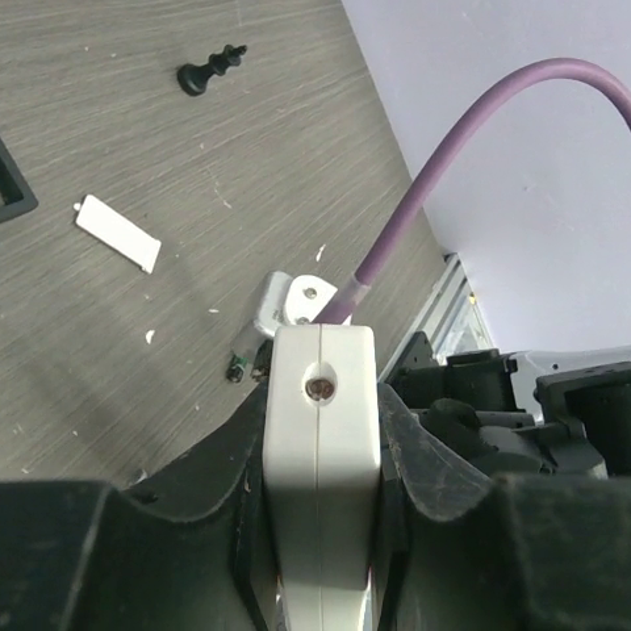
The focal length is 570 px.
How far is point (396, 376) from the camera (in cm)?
64.5
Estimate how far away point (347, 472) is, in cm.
9.3
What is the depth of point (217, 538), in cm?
6.4
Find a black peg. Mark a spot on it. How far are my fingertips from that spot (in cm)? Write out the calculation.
Where the fingertips would meet: pixel (320, 387), depth ≈ 14.9 cm
Black peg: pixel (195, 75), depth ≈ 45.5 cm
Ahead = object depth - fingertip depth = 45.5 - 14.9 = 30.6 cm
Right of the fingertips ≈ -10.8 cm
Down from the fingertips ≈ -21.3 cm
Distance = √(ahead² + right² + down²) = √(30.6² + (-10.8)² + (-21.3)²) = 38.8 cm
